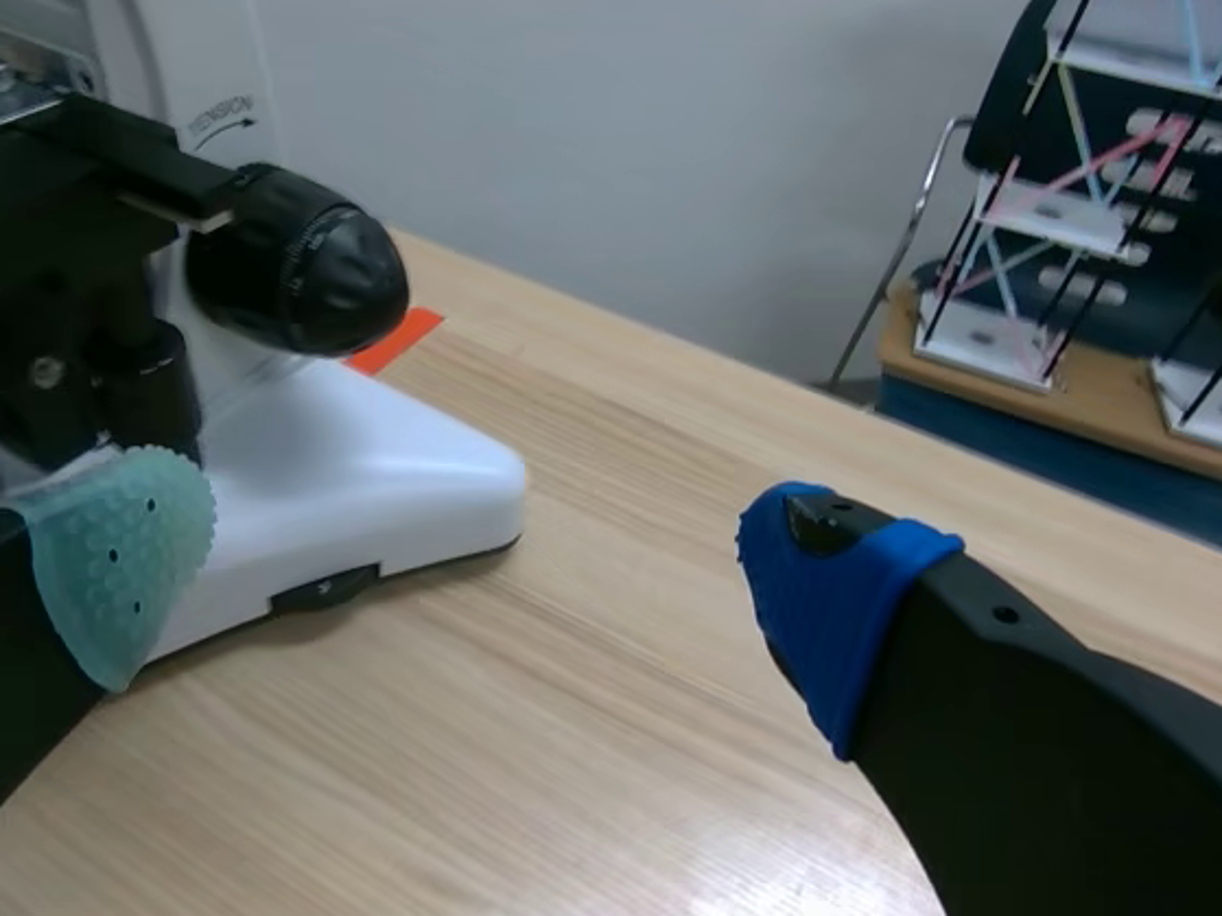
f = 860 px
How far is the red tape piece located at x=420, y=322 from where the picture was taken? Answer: 49.1 cm.
